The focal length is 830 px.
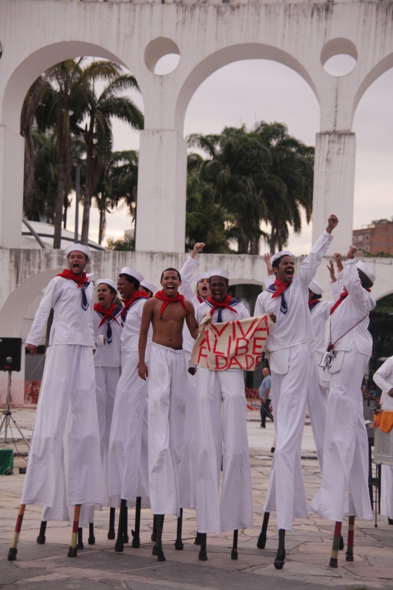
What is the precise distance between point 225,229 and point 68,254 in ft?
103

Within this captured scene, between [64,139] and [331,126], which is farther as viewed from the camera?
[64,139]

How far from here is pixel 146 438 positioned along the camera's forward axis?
701 centimetres

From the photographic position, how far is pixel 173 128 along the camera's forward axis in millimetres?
18578

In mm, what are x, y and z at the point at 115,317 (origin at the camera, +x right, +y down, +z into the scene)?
(-724, 204, 7465)

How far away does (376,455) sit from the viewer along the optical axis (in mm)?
8148

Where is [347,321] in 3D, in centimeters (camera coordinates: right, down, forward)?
(124, 22, 682)

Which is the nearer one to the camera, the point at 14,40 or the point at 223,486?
the point at 223,486

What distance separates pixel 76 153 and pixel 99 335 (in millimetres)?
31682

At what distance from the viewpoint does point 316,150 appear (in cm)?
1841

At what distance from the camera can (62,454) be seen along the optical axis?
254 inches

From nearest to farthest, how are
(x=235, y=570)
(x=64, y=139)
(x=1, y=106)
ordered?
1. (x=235, y=570)
2. (x=1, y=106)
3. (x=64, y=139)

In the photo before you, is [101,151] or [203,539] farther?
[101,151]

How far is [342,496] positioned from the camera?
20.7 ft

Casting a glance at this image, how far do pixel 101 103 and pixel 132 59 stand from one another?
48.2 ft

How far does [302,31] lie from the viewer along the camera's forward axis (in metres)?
18.2

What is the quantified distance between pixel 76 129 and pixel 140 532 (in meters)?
28.5

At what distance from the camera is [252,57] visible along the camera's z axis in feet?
62.5

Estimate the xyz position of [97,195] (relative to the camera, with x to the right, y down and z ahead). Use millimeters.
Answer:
(-5167, -5167, 43375)

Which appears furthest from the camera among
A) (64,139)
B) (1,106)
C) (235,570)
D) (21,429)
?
(64,139)

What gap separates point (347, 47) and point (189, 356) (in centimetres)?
1280

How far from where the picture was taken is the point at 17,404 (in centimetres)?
2075

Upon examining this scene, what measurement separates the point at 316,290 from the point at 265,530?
286 centimetres
